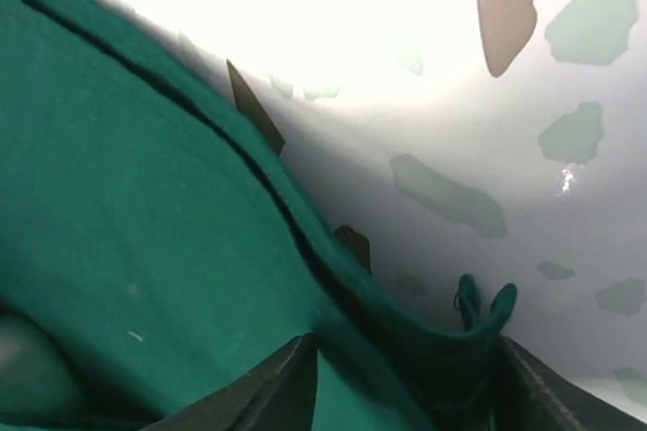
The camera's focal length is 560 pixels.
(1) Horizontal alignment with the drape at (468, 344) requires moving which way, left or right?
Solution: Should be right.
